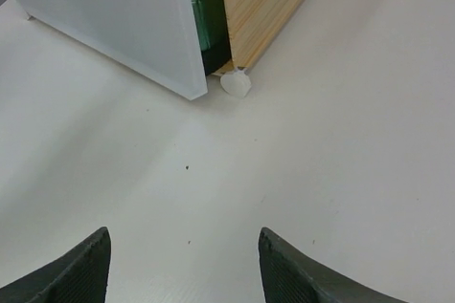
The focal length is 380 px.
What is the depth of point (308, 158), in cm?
39.4
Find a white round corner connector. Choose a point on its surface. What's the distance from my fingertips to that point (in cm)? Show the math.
Where the fingertips would meet: at (182, 236), depth ≈ 14.9 cm
White round corner connector: at (235, 82), depth ≈ 43.5 cm
Ahead = object depth − fingertip depth = 43.5 − 14.9 = 28.6 cm
Right of the fingertips ≈ 5.7 cm
Down from the fingertips ≈ -13.9 cm
Distance = √(ahead² + right² + down²) = √(28.6² + 5.7² + (-13.9)²) = 32.3 cm
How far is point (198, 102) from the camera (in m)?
0.460
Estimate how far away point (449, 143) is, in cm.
37.2
